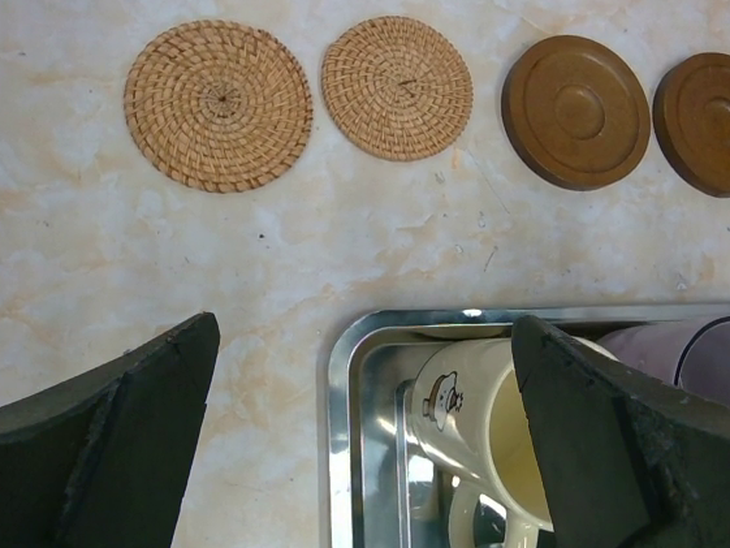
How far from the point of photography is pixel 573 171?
335 mm

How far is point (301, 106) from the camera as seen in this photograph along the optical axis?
305mm

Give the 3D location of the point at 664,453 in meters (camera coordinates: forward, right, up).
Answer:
(0.074, 0.043, -0.026)

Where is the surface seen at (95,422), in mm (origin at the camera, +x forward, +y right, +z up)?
(84, -45, -25)

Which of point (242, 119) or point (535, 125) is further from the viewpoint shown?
point (535, 125)

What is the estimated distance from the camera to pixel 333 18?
322mm

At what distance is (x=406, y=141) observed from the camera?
318 mm

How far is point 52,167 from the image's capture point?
0.273 m

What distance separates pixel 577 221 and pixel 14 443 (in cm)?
33.9

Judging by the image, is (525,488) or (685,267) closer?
(525,488)

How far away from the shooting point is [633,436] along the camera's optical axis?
82 millimetres

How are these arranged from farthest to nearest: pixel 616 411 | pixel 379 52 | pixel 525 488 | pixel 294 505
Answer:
pixel 379 52 > pixel 294 505 > pixel 525 488 > pixel 616 411

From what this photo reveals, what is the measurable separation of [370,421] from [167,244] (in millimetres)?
151

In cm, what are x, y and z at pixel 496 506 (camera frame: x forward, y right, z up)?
(30.4, 7.8, -13.9)

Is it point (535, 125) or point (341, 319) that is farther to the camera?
point (535, 125)

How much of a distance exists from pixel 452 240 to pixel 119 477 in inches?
10.01

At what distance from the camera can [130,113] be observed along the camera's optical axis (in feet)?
0.929

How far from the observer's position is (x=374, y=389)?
292 millimetres

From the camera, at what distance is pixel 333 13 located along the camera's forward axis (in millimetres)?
322

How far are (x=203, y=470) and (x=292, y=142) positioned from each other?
190 mm

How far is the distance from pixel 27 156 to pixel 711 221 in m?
0.445

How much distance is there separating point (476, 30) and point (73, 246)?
0.289 meters

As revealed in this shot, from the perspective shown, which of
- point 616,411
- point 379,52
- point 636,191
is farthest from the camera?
point 636,191
